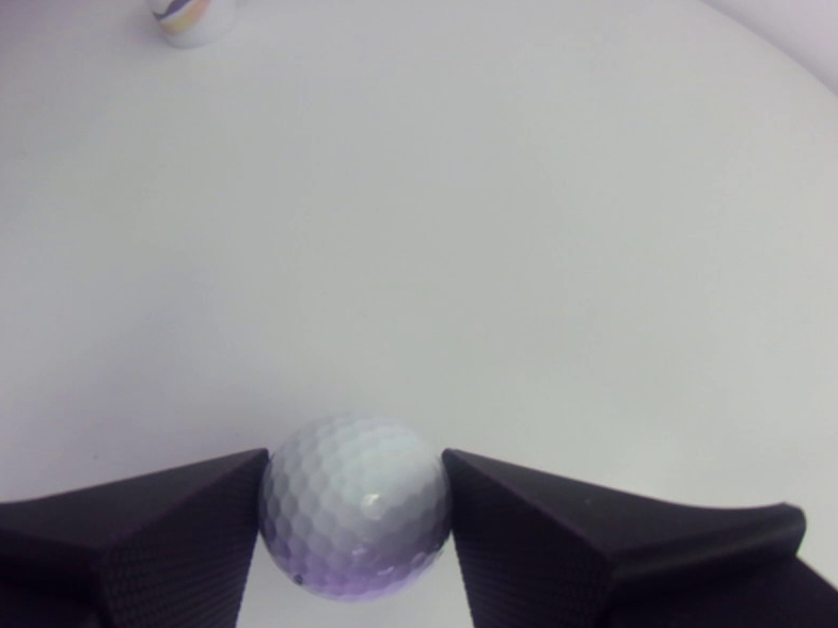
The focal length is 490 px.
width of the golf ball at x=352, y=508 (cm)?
4.7 cm.
